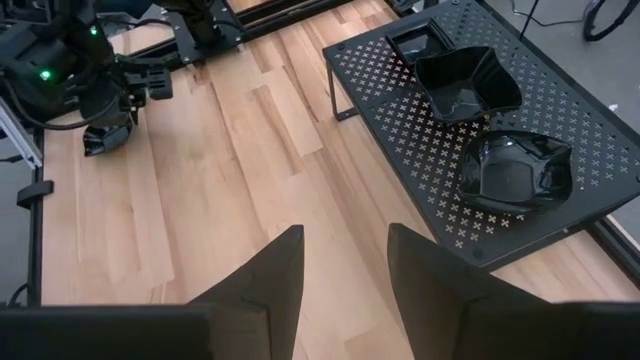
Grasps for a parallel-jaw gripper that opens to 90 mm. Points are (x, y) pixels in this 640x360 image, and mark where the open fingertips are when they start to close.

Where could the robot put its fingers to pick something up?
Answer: [[395, 89], [437, 93]]

